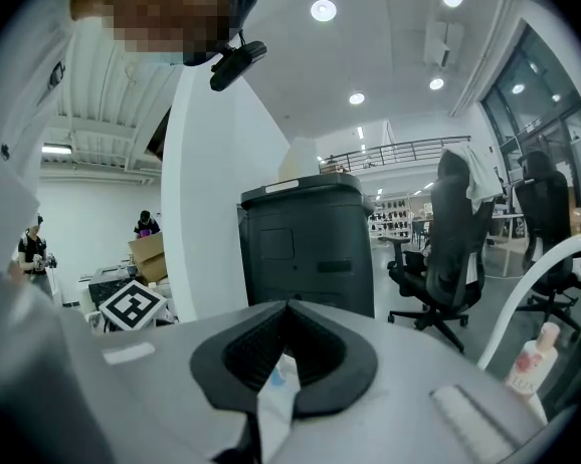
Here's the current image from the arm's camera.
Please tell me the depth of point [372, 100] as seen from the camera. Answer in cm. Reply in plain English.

The z-distance from the camera to point [372, 100] is 351.9 centimeters.

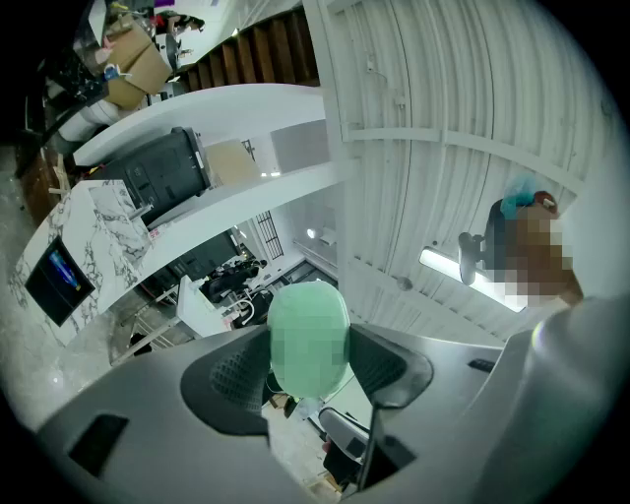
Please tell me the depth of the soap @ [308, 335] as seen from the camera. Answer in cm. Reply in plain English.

The z-distance from the camera to the soap @ [308, 335] is 10.1 centimeters.

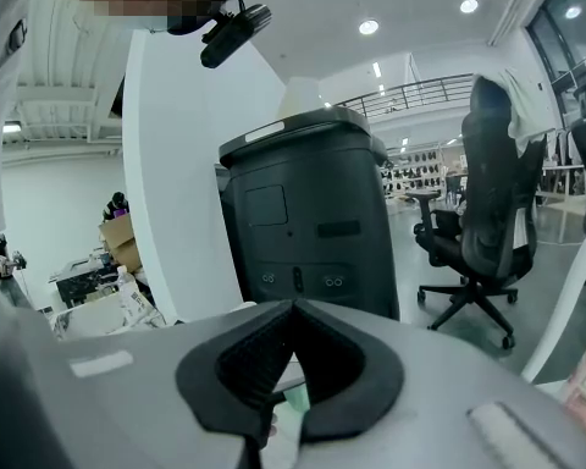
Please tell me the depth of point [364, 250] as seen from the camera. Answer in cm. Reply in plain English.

The z-distance from the camera to point [364, 250] is 49.5 centimeters.

